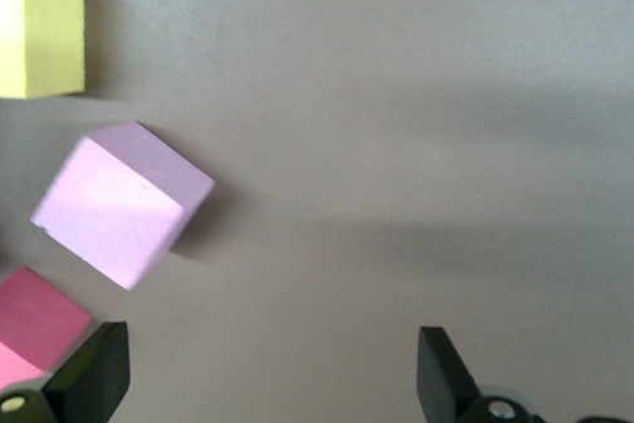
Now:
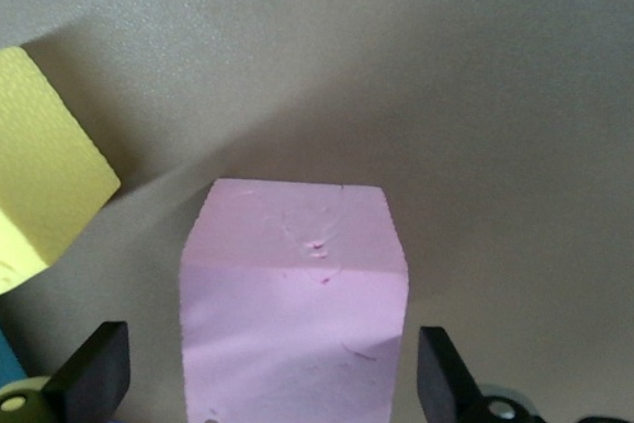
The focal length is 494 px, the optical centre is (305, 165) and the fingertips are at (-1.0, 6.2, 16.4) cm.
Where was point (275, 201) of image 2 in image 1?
[153, 148]
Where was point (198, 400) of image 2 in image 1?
[44, 211]
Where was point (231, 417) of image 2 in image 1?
[55, 230]
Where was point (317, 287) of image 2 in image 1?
[139, 187]
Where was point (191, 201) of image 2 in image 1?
[112, 123]
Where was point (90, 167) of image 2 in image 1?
[74, 70]
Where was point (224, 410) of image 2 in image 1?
[53, 224]
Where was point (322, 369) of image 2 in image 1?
[115, 232]
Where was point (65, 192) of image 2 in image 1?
[55, 73]
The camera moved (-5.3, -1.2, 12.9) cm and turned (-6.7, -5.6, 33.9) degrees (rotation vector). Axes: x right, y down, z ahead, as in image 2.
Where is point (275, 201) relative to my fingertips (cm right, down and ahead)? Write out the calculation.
Match in image 1: (153, 148)
Lens distortion: small
Corrected for the turn = (153, 148) rotated by (6.7, 5.6, -33.9) degrees = (201, 166)
Parallax in x = 201 - 275 = -74 px
Pixels from centre = 201 - 305 = -104 px
Depth = (focal length × move right - pixels from centre × move ahead) / parallax = (494 × (-5.3) - (-104) × 12.9) / (-74) = (-2618.2 - (-1341.6)) / (-74) = -1276.6 / (-74) = 17.3 cm
Right of the camera = (x - centre x) × depth / focal length = (275 - 305) × 17.3 / 494 = -1.1 cm
Down from the camera = (y - centre y) × depth / focal length = (201 - 165) × 17.3 / 494 = 1.3 cm
Offset = (right, down, depth) - fingertips = (-1.1, 1.3, 17.3) - (-1.0, 6.2, 16.4) = (-0.1, -4.9, 0.9) cm
Between the fingers? no
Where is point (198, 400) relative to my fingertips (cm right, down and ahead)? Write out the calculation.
Match in image 1: (44, 211)
Lens distortion: small
Corrected for the turn = (44, 211) rotated by (6.7, 5.6, -33.9) degrees = (154, 272)
Parallax in y = 272 - 400 = -128 px
Pixels from centre = 272 - 165 = 107 px
Depth = (focal length × move down - pixels from centre × move ahead) / parallax = (494 × (-1.2) - 107 × 12.9) / (-128) = (-592.8 - 1380.3) / (-128) = -1973.1 / (-128) = 15.4 cm
Right of the camera = (x - centre x) × depth / focal length = (198 - 305) × 15.4 / 494 = -3.3 cm
Down from the camera = (y - centre y) × depth / focal length = (400 - 165) × 15.4 / 494 = 7.3 cm
Offset = (right, down, depth) - fingertips = (-3.3, 7.3, 15.4) - (-1.0, 6.2, 16.4) = (-2.3, 1.1, -1.0) cm
Between the fingers? maybe
